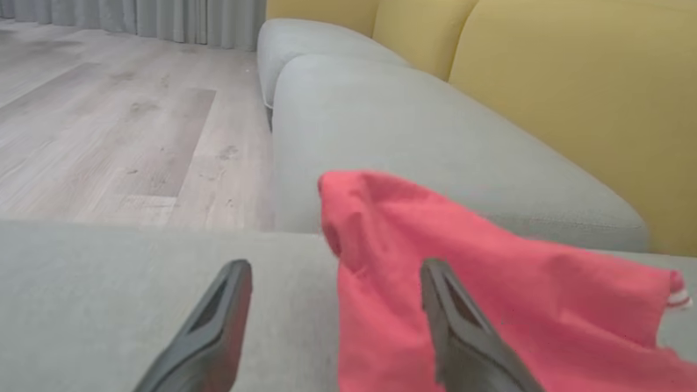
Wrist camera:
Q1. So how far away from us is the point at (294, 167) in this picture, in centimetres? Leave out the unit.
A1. 74.1

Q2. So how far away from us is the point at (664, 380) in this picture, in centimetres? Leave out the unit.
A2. 22.1

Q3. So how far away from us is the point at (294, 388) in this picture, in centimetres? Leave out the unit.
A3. 22.1

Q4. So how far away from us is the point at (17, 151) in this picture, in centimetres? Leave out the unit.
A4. 125.2

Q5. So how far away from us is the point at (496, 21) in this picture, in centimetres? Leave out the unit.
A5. 136.2

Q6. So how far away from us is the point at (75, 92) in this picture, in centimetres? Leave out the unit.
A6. 182.1

